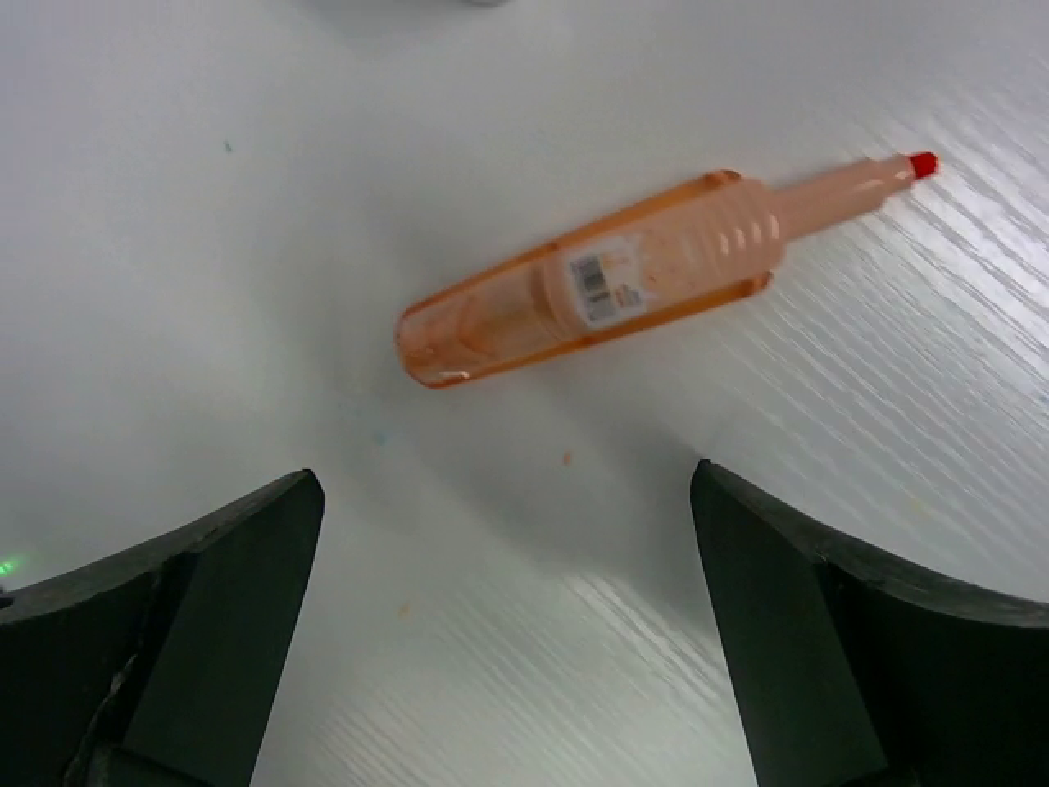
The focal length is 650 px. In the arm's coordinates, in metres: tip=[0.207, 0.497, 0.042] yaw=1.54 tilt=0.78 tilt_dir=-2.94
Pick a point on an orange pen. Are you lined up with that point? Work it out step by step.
Orange pen: pixel (697, 246)
Spot straight below the gripper: (518, 469)
Offset right in the image ≈ 0.041 m
Offset up in the image ≈ 0.051 m
Image right, in the arm's axes = (cos(yaw), sin(yaw)) = (cos(1.54), sin(1.54)) = (0.031, 1.000)
Image up, in the arm's axes = (-sin(yaw), cos(yaw)) = (-1.000, 0.031)
Move = offset right × image right + offset up × image up = 0.041 × (0.031, 1.000) + 0.051 × (-1.000, 0.031) = (-0.050, 0.043) m
Goal = tip + move = (0.207, 0.497) + (-0.050, 0.043) = (0.157, 0.540) m
Distance to move = √((-0.050)² + 0.043²) = 0.066 m
Lined up (within 0.02 m)? 0.066 ≥ 0.02, so no
